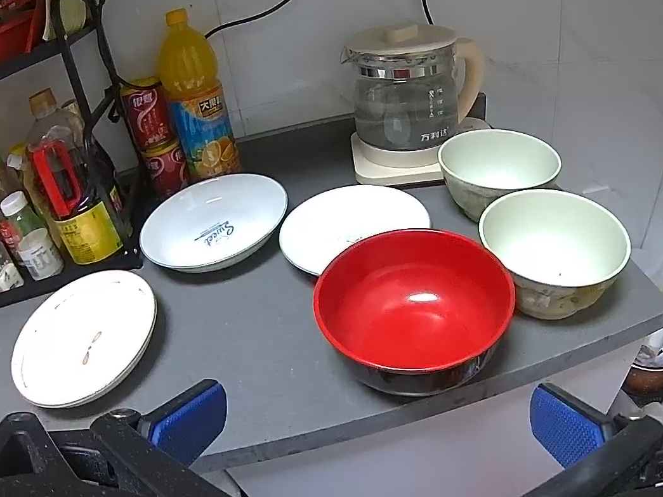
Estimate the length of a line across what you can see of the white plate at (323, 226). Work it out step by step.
Actual span: about 17.1 cm
Opposite edges: (282, 250), (411, 195)
Span in pixels = sqrt((411 - 282)^2 + (250 - 195)^2) = 140 px
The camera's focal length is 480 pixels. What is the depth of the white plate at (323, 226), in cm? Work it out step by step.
Distance = focal length * actual span / span in pixels = 480 * 17.1 / 140 = 58.6 cm
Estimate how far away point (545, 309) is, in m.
0.43
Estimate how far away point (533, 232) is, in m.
0.50
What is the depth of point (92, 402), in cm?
41.5
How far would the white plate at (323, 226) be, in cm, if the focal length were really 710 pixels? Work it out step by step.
Distance = focal length * actual span / span in pixels = 710 * 17.1 / 140 = 86.7 cm
